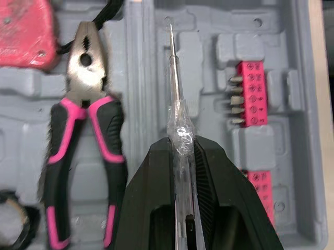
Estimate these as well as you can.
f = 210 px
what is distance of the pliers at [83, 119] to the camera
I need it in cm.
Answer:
about 14.0 centimetres
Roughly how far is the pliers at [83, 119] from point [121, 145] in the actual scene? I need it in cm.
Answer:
about 3.2 centimetres
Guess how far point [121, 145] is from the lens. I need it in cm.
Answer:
about 13.8 centimetres
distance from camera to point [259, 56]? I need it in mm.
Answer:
about 143 millimetres
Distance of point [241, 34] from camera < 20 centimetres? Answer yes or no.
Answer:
yes
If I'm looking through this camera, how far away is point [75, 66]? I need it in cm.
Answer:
about 13.9 centimetres
